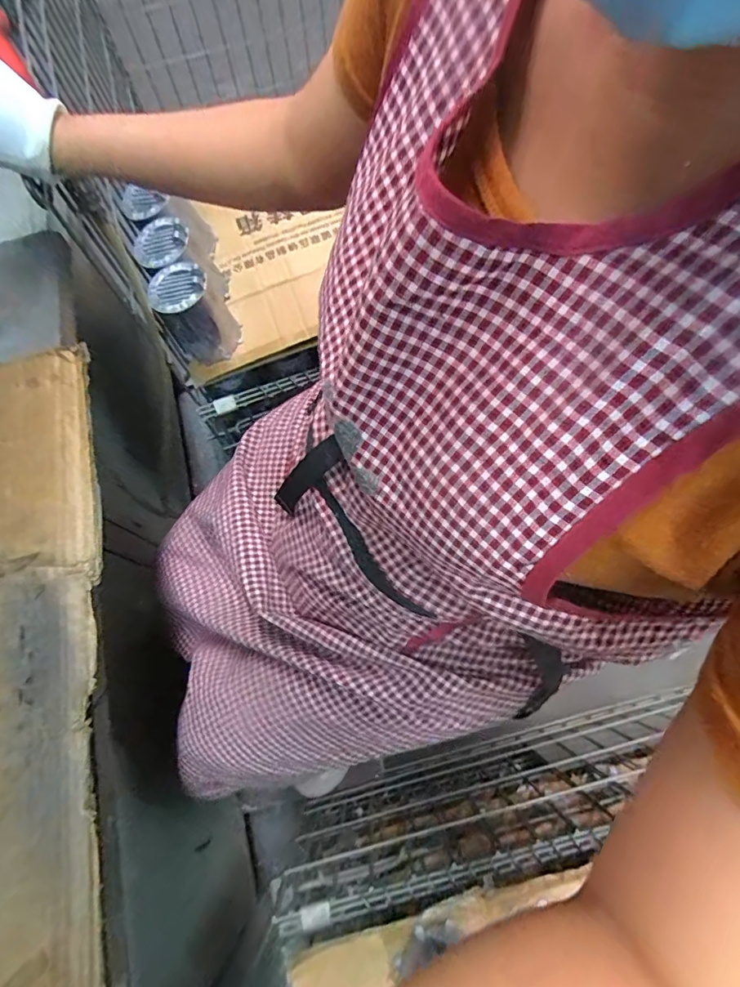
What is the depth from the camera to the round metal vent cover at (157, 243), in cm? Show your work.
Edge pixels: (133, 243), (187, 243)
Actual size parallel to the image plane: about 7.8 cm
Size in pixels = 187 - 133 = 54 px
Focal length: about 460 px
Depth = focal length * actual size / size in pixels = 460 * 7.8 / 54 = 66.4 cm
